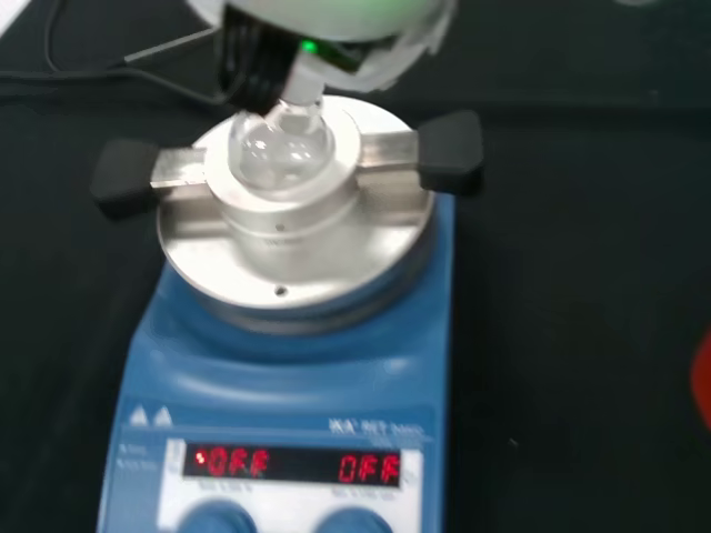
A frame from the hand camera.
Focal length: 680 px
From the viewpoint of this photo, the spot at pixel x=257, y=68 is 9.5 inches away.
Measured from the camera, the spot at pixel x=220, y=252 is 13.5 inches away.
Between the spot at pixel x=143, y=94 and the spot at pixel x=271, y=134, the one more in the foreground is the spot at pixel x=271, y=134.
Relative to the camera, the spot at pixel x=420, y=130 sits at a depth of 12.7 inches.
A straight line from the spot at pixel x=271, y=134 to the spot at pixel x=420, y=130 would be 2.8 inches long.
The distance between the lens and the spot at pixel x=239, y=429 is 12.8 inches.
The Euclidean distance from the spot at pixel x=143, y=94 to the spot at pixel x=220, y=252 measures 10.7 inches.
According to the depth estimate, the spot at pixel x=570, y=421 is 13.9 inches from the camera.
